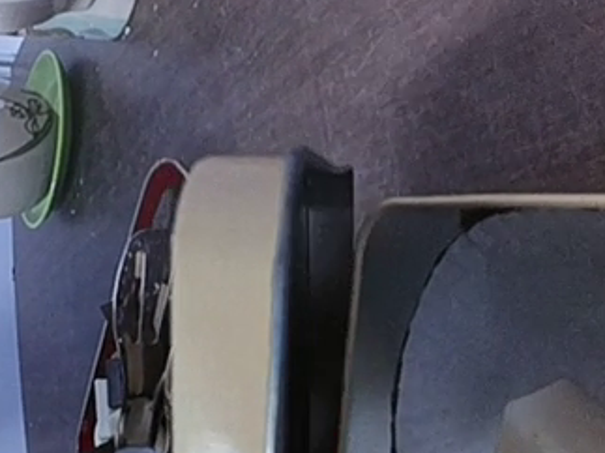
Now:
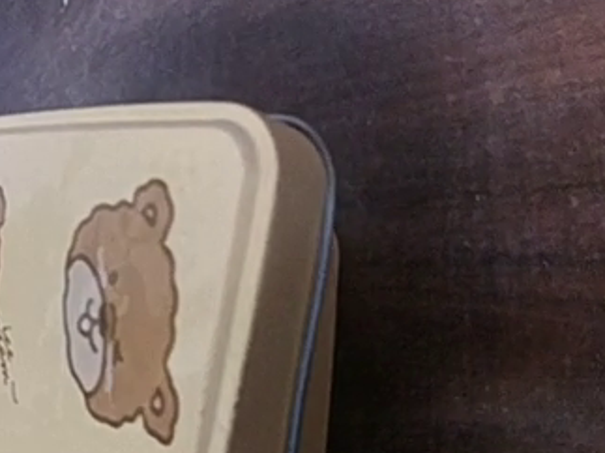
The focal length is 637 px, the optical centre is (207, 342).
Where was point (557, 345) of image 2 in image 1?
out of view
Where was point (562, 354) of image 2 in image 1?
out of view
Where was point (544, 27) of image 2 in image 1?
out of view
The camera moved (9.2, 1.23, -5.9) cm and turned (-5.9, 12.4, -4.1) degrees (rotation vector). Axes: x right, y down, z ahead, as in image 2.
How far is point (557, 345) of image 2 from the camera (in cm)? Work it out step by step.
In image 1: out of view, so can't triangulate
Depth by eye ~ 9.6 cm
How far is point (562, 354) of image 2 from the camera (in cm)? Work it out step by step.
In image 1: out of view, so can't triangulate
Depth by eye ~ 9.5 cm
